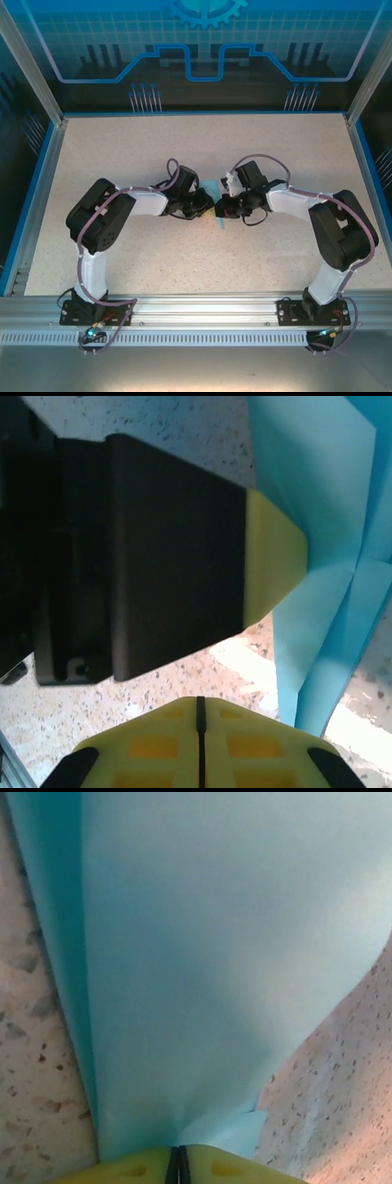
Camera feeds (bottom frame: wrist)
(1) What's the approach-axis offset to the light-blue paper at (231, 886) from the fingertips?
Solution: 14 millimeters
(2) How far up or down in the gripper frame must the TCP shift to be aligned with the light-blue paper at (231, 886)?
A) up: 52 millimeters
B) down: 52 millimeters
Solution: A)
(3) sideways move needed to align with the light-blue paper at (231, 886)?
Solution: right: 9 millimeters
